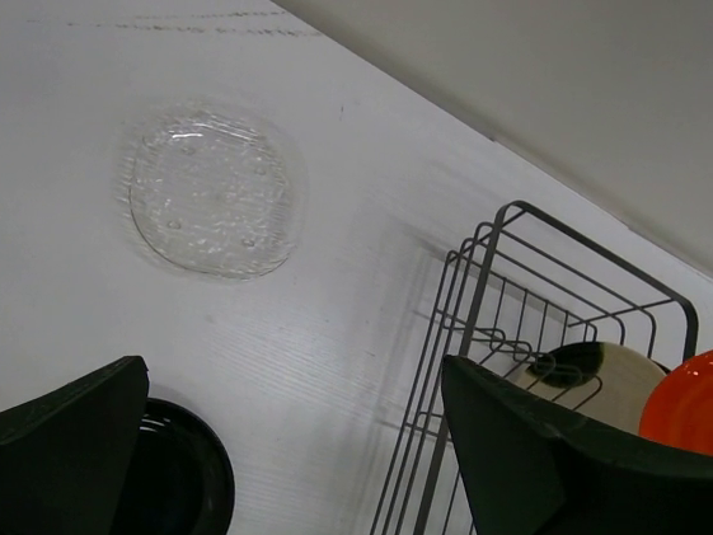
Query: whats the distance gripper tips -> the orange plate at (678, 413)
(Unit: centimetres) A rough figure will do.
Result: 36 centimetres
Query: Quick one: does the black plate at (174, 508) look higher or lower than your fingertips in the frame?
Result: lower
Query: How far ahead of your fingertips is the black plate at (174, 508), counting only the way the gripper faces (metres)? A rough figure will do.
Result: 0.04 metres
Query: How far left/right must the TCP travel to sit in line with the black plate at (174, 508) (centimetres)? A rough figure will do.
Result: 10 centimetres to the left
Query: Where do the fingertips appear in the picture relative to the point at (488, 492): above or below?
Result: above
